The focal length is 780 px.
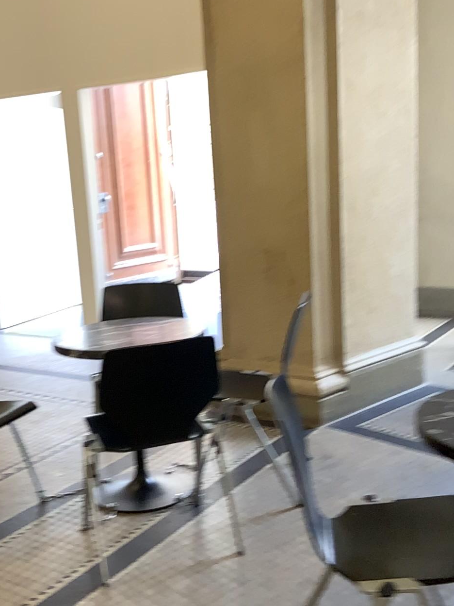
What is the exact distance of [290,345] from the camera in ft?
13.7

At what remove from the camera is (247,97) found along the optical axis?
13.4ft

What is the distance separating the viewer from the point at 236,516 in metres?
3.05

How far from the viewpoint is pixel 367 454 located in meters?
3.66

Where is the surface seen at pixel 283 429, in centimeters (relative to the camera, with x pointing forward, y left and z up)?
(184, -13, -30)

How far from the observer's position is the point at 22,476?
3.56 metres

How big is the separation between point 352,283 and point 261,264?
512 mm

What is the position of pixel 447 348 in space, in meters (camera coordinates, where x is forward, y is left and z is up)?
(5.02, -1.42, -0.30)

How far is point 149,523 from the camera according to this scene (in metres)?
3.03

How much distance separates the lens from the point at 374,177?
169 inches

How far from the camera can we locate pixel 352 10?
4.03 metres

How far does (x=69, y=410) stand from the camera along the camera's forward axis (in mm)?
4476

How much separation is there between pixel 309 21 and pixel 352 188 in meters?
0.88

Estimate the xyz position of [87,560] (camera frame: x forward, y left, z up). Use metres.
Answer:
(2.78, 0.51, -0.93)
